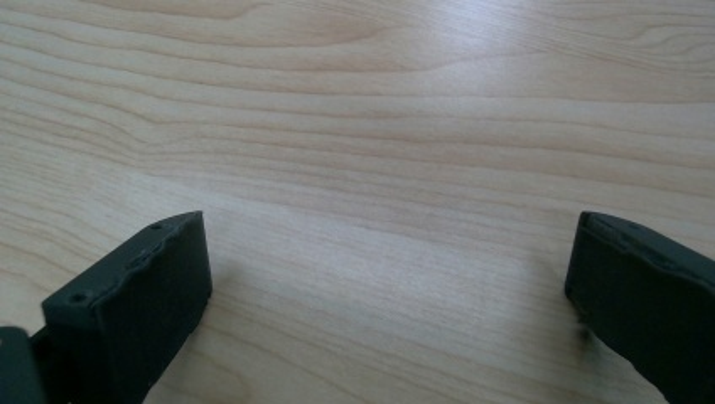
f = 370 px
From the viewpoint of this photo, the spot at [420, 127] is 12.1 cm away.
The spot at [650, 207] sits 10.8 cm from the camera.
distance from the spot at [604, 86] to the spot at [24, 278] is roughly 19.1 cm
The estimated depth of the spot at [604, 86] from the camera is 12.9 cm.
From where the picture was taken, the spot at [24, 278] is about 9.8 cm away.
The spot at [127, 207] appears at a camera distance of 10.8 cm.
